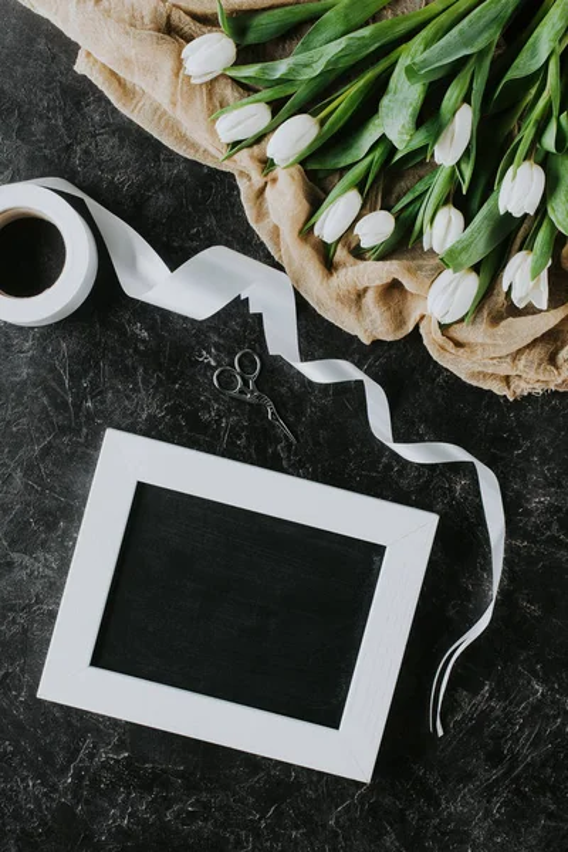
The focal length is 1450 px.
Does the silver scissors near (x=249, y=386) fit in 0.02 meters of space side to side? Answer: No.
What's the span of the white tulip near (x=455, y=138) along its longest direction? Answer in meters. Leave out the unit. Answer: 0.05
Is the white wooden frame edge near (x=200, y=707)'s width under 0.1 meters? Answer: No.
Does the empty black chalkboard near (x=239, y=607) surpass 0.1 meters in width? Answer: Yes.
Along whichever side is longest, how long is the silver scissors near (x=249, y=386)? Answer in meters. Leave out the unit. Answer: 0.09
